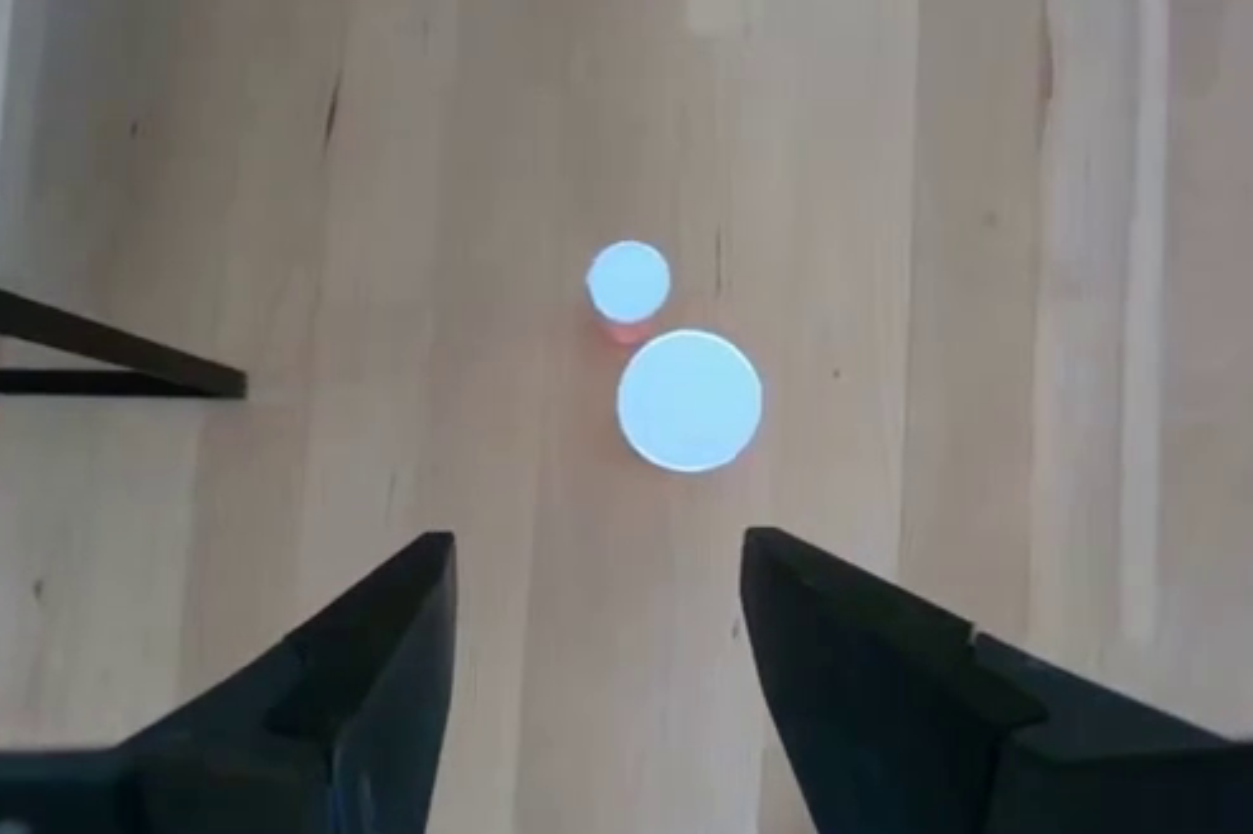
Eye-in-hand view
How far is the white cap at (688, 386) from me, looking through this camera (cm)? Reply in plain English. It's roughly 26.4 centimeters from the lens.
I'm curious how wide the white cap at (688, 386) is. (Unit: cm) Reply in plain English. It's about 4.6 centimeters across.
